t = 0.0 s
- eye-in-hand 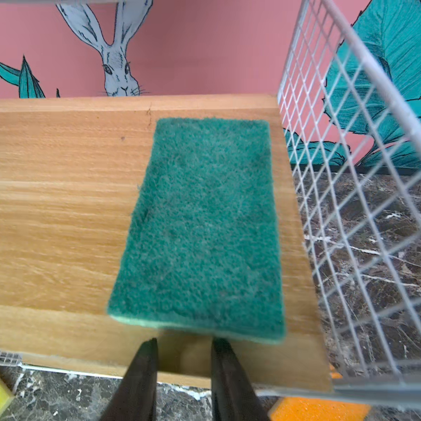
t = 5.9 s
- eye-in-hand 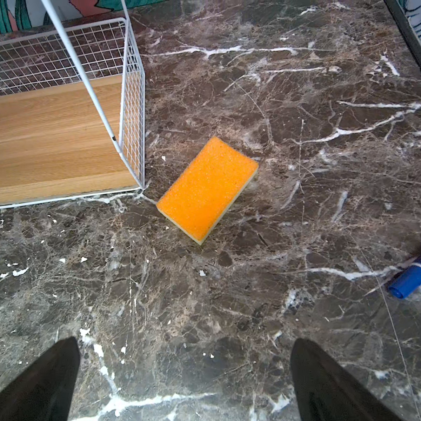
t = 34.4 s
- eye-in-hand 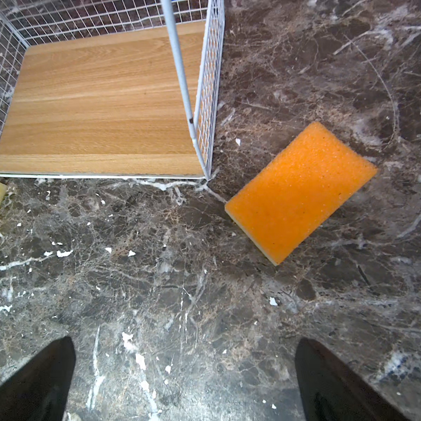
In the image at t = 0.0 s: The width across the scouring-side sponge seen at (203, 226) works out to 6.7cm.
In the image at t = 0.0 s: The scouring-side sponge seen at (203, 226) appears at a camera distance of 10.8cm.
